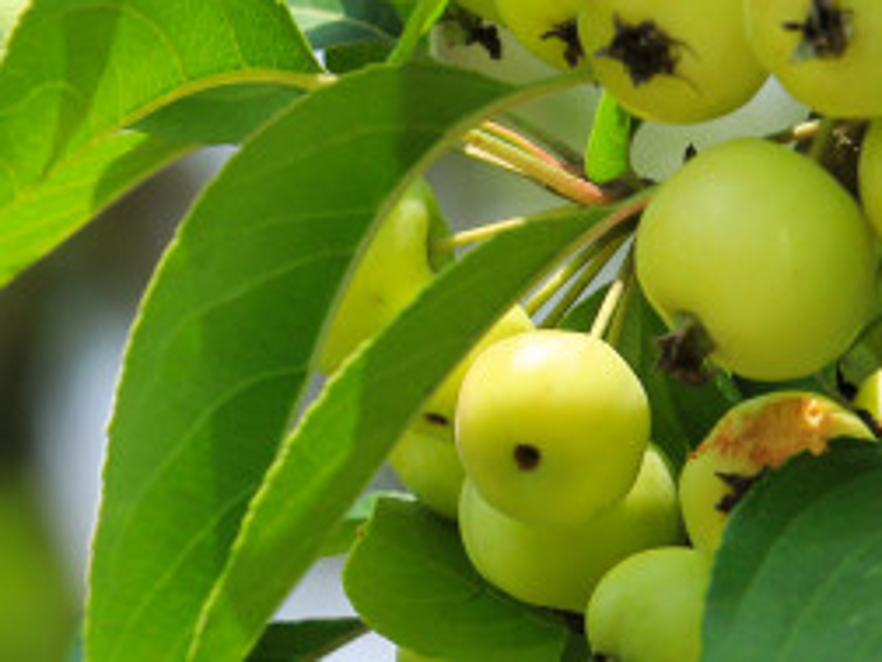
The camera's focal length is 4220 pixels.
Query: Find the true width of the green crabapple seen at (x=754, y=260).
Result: About 1.9 centimetres across.
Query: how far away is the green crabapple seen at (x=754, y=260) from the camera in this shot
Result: It's about 31.6 centimetres away.
